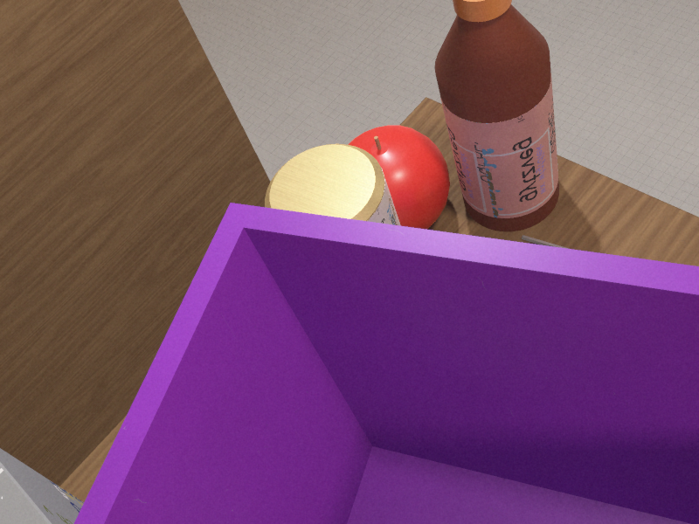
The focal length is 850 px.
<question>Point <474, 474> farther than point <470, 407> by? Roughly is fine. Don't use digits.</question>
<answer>seventy-five millimetres</answer>
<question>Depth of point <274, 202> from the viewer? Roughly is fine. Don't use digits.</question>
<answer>four hundred forty-nine millimetres</answer>
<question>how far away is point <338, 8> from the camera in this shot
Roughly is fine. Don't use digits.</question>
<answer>two thousand thirteen millimetres</answer>
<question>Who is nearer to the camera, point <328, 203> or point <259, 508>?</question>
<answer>point <259, 508></answer>
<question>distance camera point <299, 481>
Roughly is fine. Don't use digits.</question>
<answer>three hundred ninety-seven millimetres</answer>
